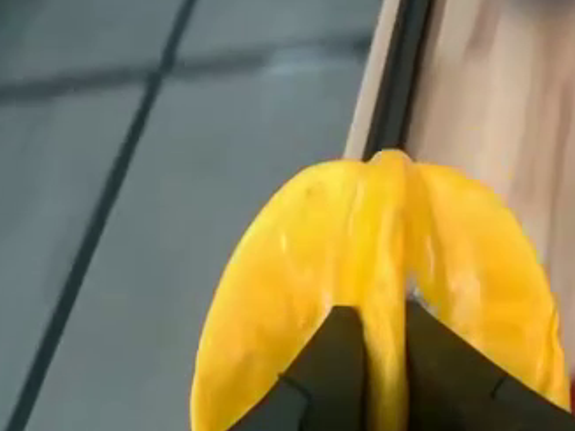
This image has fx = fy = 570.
Depth reading at the point at 60,393? [m] Just the number.
1.62
What's the distance to the point at 218,211 from the camera position? [m] Just the number.
1.64
What depth would a depth sensor at the camera report for the point at 176,152? [m] Just the number.
1.87
How far is the point at 224,417 from where the picture was taken? [m] Just the number.
0.11
